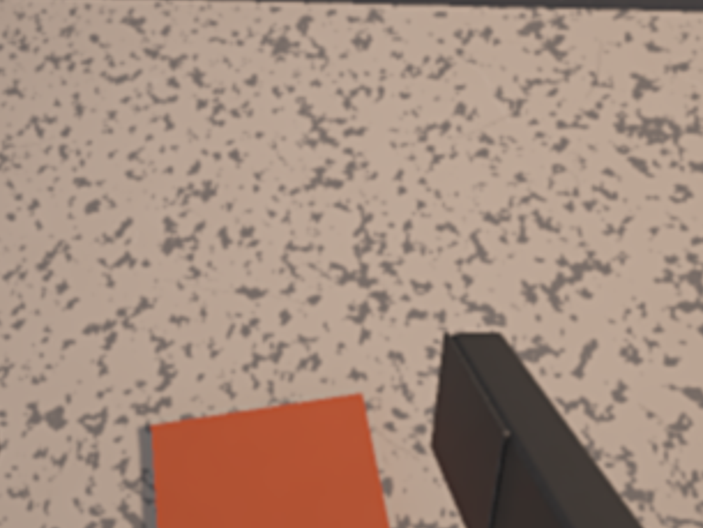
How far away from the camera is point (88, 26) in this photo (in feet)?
1.04

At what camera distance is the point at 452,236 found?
0.881ft

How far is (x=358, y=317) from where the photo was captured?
0.26 meters

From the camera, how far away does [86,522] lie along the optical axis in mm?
228

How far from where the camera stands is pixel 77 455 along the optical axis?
237 mm

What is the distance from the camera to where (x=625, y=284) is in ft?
0.85

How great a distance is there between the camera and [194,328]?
25.5 cm
